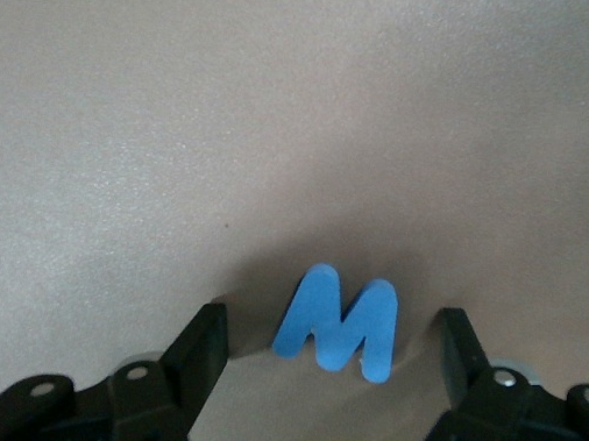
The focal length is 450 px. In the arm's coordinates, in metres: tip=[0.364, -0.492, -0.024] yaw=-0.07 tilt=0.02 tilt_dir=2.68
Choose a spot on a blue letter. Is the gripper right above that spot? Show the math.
Blue letter: at (314, 312)
Where the gripper would land: (332, 337)
Gap right in the image ~ -0.003 m
Gap up in the image ~ 0.020 m
Image right, in the arm's axes = (cos(yaw), sin(yaw)) = (cos(-0.07), sin(-0.07)) = (0.998, -0.070)
Image up, in the arm's axes = (-sin(yaw), cos(yaw)) = (0.070, 0.998)
Move = gap right * image right + gap up * image up = -0.003 * (0.998, -0.070) + 0.020 * (0.070, 0.998) = (-0.002, 0.020) m
Goal = tip + move = (0.364, -0.492) + (-0.002, 0.020) = (0.362, -0.472) m
Distance to move = sqrt((-0.002)**2 + 0.020**2) = 0.02010 m
Lined up (within 0.02 m)? 0.02010 >= 0.02, so no
